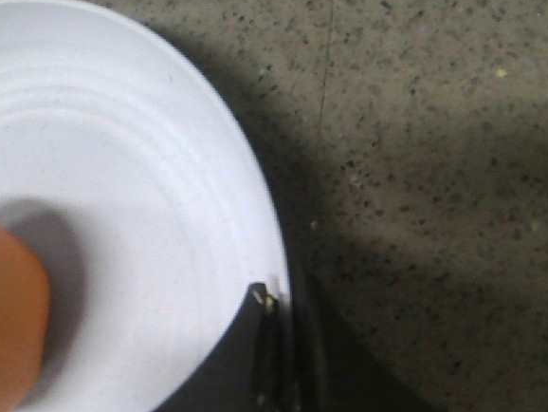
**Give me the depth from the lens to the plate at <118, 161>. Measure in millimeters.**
165 mm, roughly.

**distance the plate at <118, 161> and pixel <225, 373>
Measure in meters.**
Just about 0.11 m.

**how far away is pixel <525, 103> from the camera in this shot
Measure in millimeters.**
That's 144 mm.

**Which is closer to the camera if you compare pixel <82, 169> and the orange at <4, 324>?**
The orange at <4, 324> is nearer the lens.

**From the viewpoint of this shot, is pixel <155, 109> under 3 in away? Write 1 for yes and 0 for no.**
0

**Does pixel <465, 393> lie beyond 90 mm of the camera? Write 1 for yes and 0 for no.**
1

